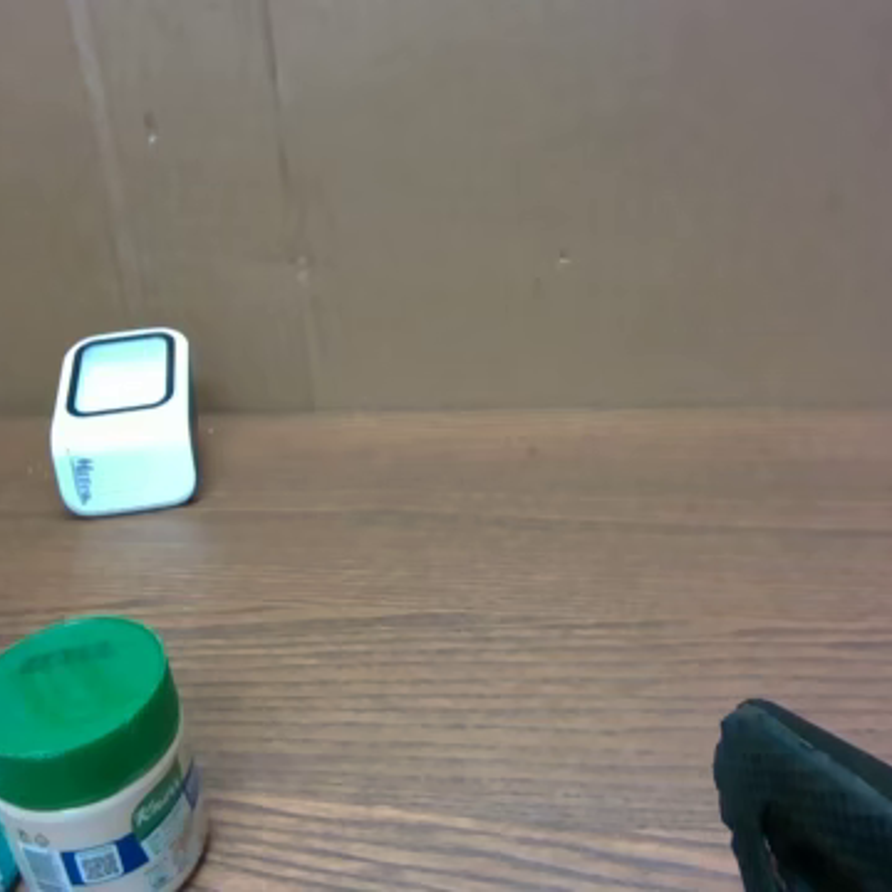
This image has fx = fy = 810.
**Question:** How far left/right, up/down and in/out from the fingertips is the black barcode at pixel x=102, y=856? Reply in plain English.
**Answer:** Roughly 2.9 in to the left, 6.0 in down and 4.1 in forward.

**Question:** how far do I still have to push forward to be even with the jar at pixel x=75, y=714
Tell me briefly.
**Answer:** About 4.7 in, forward only.

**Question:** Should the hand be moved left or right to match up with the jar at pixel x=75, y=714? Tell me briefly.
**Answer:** It's left for the jar at pixel x=75, y=714.

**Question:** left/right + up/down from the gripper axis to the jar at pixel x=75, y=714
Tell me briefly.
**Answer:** Shift 3.2 in to the left and 4.3 in down.

